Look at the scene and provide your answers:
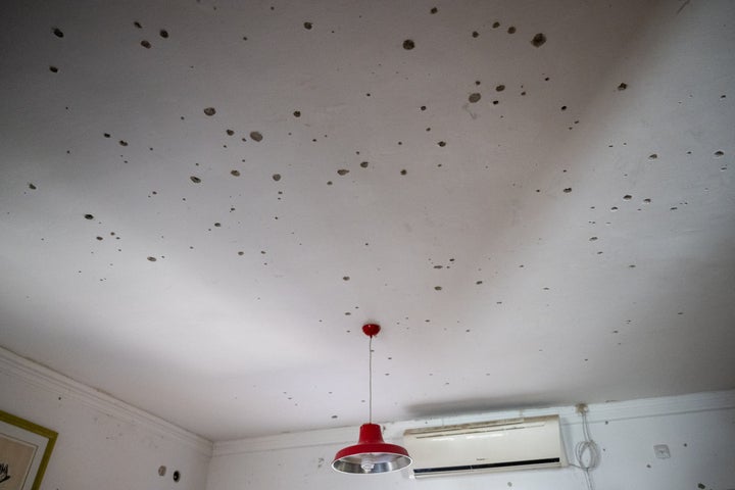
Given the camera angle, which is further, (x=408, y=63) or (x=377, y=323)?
(x=377, y=323)

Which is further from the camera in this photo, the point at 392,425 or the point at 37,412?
the point at 392,425

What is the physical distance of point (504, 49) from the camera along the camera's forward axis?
1.16 metres

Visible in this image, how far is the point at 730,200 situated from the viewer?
1.54 metres

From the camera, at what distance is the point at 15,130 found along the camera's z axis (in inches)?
52.9

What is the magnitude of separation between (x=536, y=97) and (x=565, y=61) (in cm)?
11

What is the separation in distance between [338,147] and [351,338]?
1.17 metres

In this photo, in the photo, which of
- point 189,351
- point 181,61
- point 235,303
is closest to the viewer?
point 181,61

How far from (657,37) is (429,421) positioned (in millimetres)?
2811

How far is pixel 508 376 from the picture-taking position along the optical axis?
2727 millimetres

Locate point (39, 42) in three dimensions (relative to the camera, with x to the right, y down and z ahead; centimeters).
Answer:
(-79, -48, 114)

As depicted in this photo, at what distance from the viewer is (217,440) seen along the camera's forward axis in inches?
148

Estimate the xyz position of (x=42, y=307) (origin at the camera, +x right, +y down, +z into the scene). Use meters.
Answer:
(-1.41, 0.27, 2.08)

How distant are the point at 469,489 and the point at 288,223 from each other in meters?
2.32

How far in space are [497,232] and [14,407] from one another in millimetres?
2551

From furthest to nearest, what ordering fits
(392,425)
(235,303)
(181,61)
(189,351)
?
(392,425)
(189,351)
(235,303)
(181,61)

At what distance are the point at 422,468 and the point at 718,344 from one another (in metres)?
1.82

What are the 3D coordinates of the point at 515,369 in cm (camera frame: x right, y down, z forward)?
(82, 69, 264)

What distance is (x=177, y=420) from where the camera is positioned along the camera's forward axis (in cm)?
336

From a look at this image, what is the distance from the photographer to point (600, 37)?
1.14 m

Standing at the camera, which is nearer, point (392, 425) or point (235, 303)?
point (235, 303)

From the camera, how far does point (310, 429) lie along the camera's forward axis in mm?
3539

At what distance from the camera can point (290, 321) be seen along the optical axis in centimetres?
217
